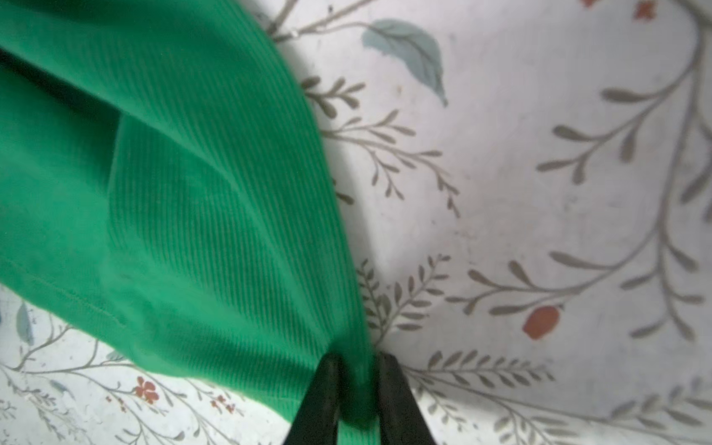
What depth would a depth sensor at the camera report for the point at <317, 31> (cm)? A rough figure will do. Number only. 8
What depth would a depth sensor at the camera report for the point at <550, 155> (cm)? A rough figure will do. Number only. 7
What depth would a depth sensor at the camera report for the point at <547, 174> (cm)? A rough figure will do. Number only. 7
